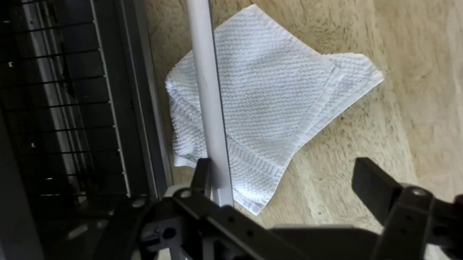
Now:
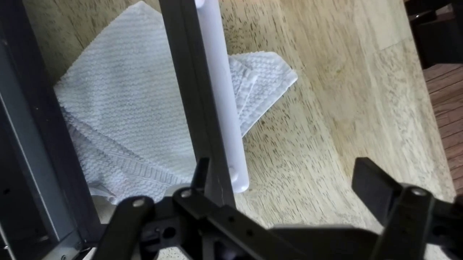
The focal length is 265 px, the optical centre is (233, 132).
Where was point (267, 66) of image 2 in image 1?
[355, 66]
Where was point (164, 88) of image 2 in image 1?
[260, 80]
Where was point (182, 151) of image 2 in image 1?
[268, 135]
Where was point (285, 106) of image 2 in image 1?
[366, 105]
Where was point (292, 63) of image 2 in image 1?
[378, 66]
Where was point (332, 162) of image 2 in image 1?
[404, 162]
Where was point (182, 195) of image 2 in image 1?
on the gripper
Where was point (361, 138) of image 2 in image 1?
[437, 142]
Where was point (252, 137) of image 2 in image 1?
[329, 131]
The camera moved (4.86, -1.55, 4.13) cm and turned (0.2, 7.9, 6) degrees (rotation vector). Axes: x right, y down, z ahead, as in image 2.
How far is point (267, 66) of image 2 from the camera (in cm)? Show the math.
Same point in image 1: (355, 66)
Lens distortion: small
With the camera's turn undone = (355, 66) rotated by (-0.2, -7.9, -6) degrees = (306, 60)
Disparity in x = 306 - 267 = 39 px
Pixels from centre = 306 - 233 = 73 px
Depth = (focal length × move right - pixels from centre × move ahead) / disparity = (265 × 4.86 - 73 × 4.13) / 39 = (1287.9 - 301.49) / 39 = 986.41 / 39 = 25.3 cm
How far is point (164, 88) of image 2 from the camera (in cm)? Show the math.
Same point in image 1: (260, 80)
Lens distortion: small
With the camera's turn undone = (260, 80) rotated by (-0.2, -7.9, -6) degrees = (218, 81)
Disparity in x = 218 - 164 = 54 px
Pixels from centre = 218 - 233 = -15 px
Depth = (focal length × move right - pixels from centre × move ahead) / disparity = (265 × 4.86 - (-15) × 4.13) / 54 = (1287.9 - (-61.95)) / 54 = 1349.85 / 54 = 25.0 cm
